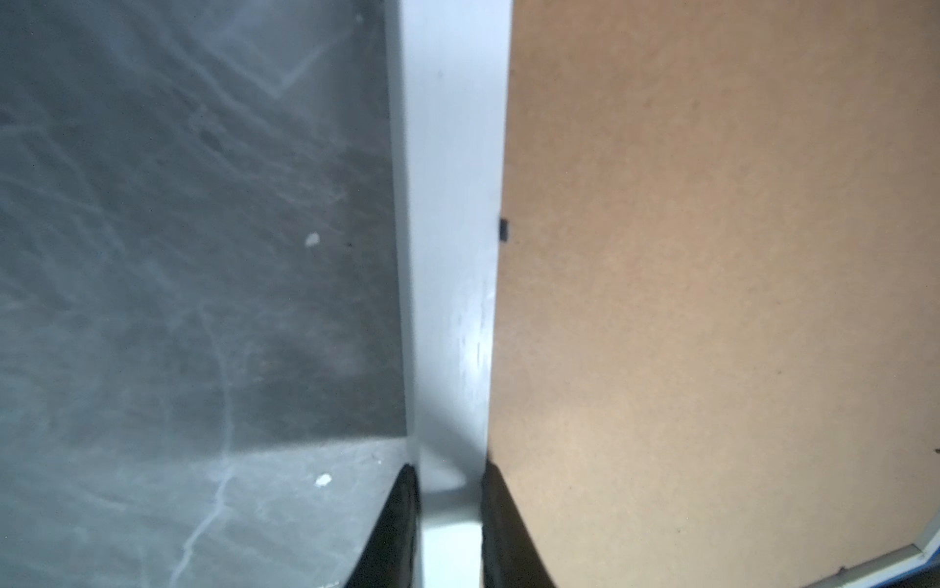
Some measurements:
To line the gripper up with the brown backing board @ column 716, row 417, it needs to move 9.5 centimetres to the right.
To be level with the brown backing board, the gripper must still advance 2.3 centimetres.
